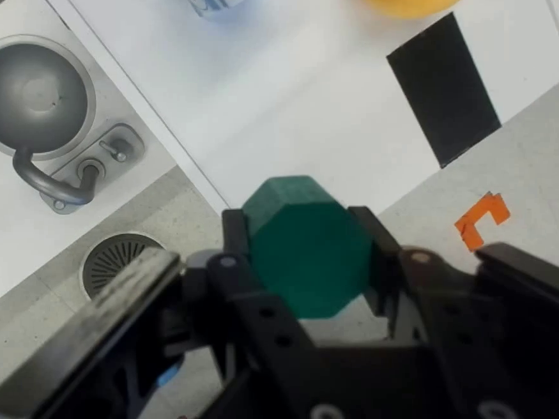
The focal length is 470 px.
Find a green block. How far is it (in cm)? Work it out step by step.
Location: (310, 253)
Edge pixels: (253, 194), (357, 296)
Size in pixels = sqrt((357 - 253)^2 + (296 - 194)^2) = 146 px
Actual size: about 5.0 cm
Depth = focal length * actual size / size in pixels = 470 * 5.0 / 146 = 16.1 cm
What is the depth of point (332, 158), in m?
0.299
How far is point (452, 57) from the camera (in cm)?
29.1
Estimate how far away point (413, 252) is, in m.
0.131
